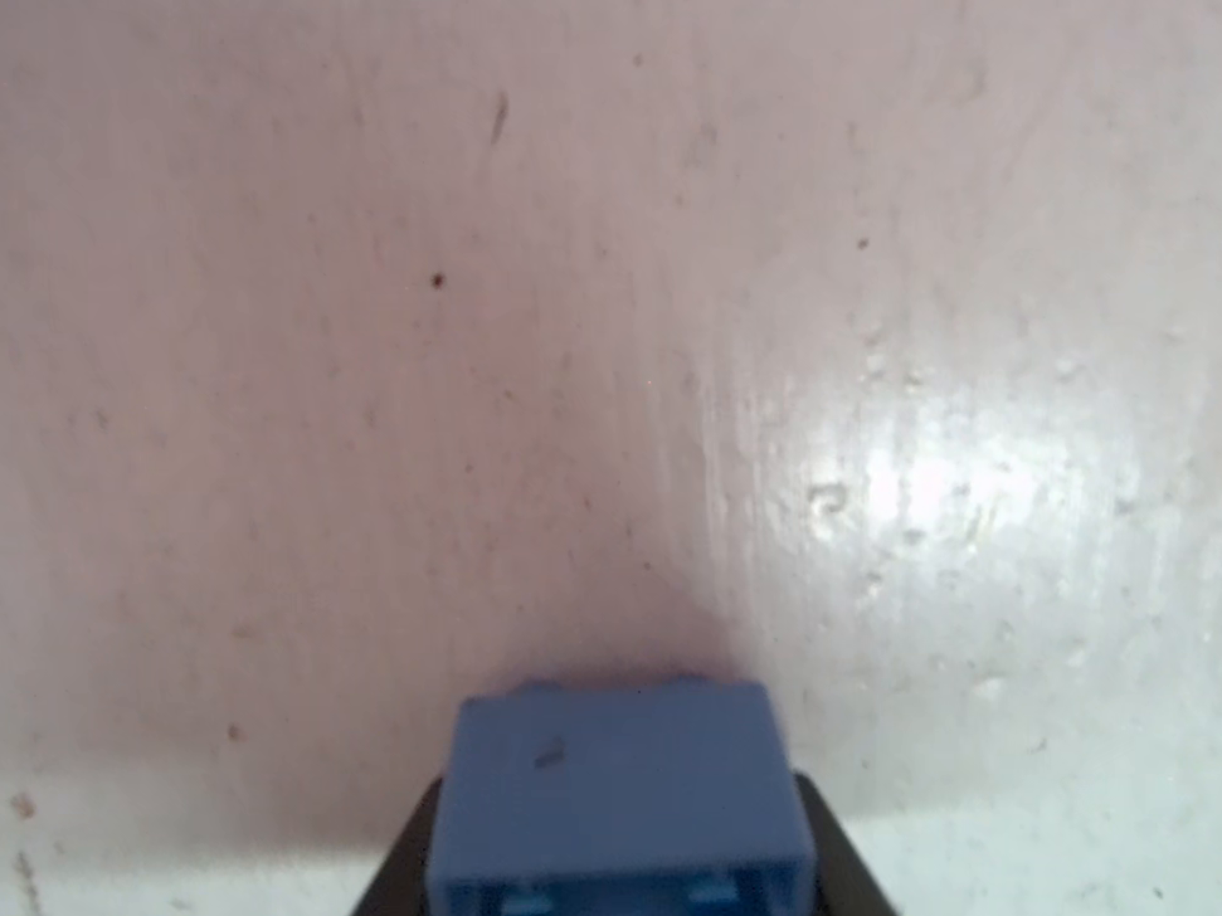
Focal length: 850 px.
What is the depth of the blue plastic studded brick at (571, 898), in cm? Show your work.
Real size ≈ 3.3 cm
Edges: (428, 898), (812, 898)
Size in pixels = 812 - 428 = 384 px
Depth = focal length × real size / size in pixels = 850 × 3.3 / 384 = 7.3 cm
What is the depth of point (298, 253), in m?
0.076
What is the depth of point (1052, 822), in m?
0.101
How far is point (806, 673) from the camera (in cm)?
9.3
